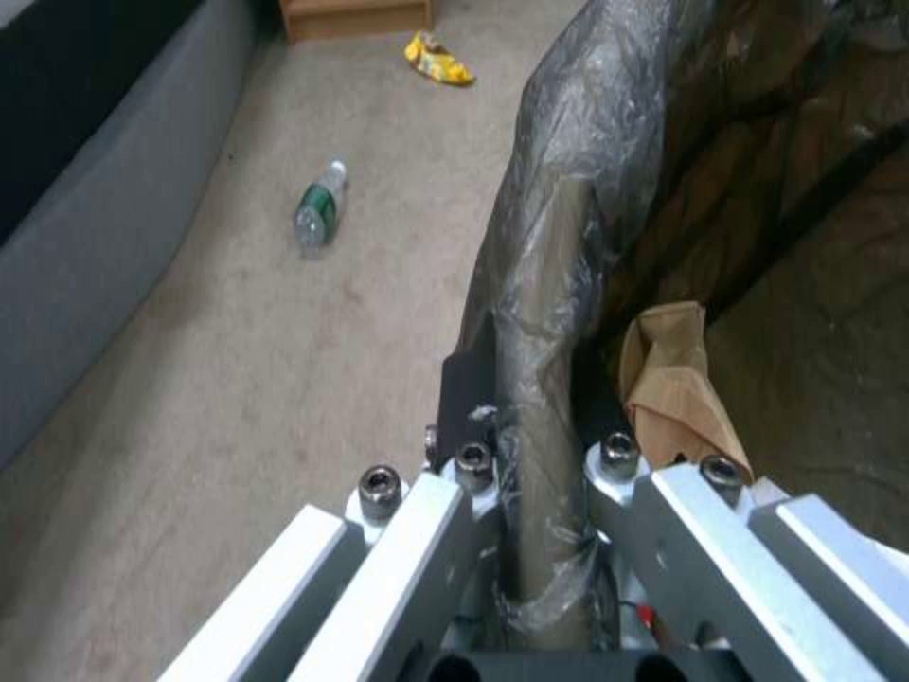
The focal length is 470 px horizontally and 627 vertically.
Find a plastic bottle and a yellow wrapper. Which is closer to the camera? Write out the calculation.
Plastic bottle: pixel (317, 214), depth ≈ 76.1 cm
Yellow wrapper: pixel (424, 53), depth ≈ 109.1 cm
Depths: 76.1 < 109.1
Closer: plastic bottle
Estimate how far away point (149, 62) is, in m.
0.75
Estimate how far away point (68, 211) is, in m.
0.61
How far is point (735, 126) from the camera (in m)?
0.18
